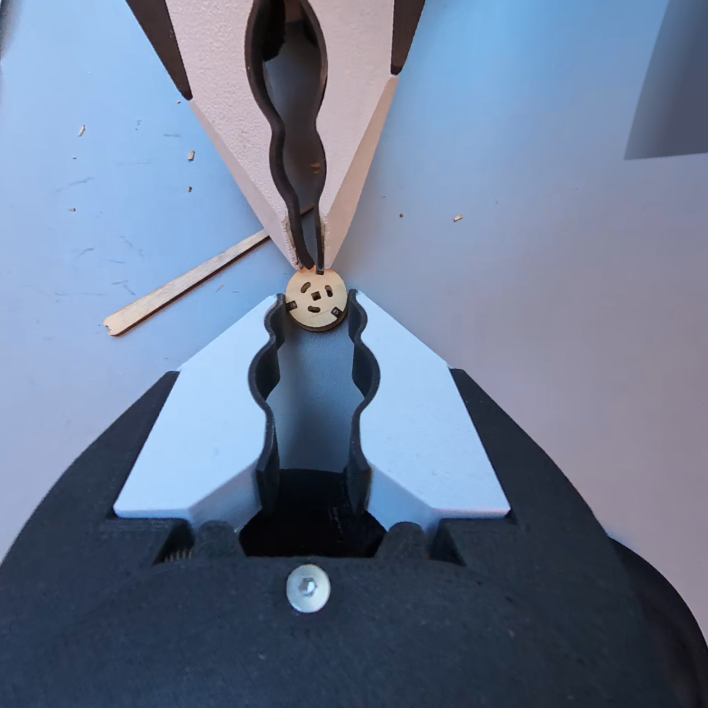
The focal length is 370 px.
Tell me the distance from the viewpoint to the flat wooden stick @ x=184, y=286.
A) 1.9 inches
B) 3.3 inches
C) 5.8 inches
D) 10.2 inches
C
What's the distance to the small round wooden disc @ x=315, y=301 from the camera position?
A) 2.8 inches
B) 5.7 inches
B
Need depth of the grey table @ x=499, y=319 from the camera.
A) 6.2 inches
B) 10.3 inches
A
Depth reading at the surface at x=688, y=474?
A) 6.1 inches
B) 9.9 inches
A
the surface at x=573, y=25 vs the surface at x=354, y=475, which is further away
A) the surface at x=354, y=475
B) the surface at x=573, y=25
B
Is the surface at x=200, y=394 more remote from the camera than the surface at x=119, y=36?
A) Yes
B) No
B
